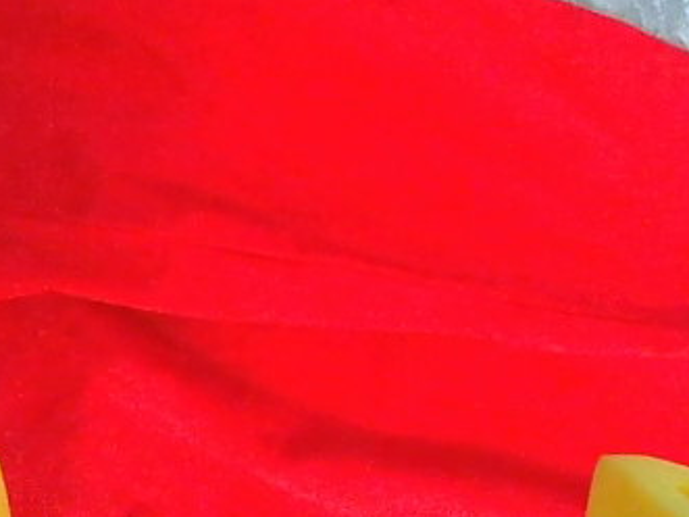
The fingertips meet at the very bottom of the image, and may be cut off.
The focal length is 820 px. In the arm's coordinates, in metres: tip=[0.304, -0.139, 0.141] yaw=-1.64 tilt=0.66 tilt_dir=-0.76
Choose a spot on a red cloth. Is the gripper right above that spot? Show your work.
Red cloth: at (300, 244)
Where the gripper would land: (76, 358)
Gap right in the image: about 0.061 m
Gap up in the image: about 0.028 m
Image right, in the arm's axes = (cos(yaw), sin(yaw)) = (cos(-1.64), sin(-1.64)) = (-0.069, -0.998)
Image up, in the arm's axes = (-sin(yaw), cos(yaw)) = (0.998, -0.069)
Move = gap right * image right + gap up * image up = 0.061 * (-0.069, -0.998) + 0.028 * (0.998, -0.069) = (0.024, -0.063) m
Goal = tip + move = (0.304, -0.139) + (0.024, -0.063) = (0.328, -0.202) m
Length of the move = sqrt(0.024^2 + (-0.063)^2) = 0.067 m
Lined up (within 0.02 m)? 0.067 >= 0.02, so no
